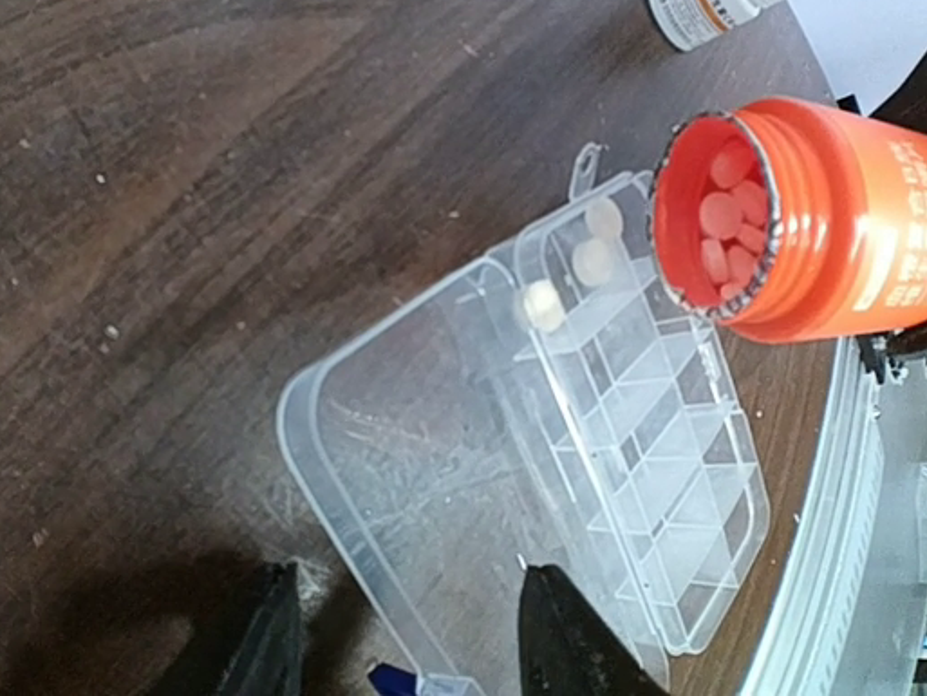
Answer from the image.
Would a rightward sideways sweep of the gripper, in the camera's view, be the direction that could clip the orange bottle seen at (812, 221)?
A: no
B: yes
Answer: B
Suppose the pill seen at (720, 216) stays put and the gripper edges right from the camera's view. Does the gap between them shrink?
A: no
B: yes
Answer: B
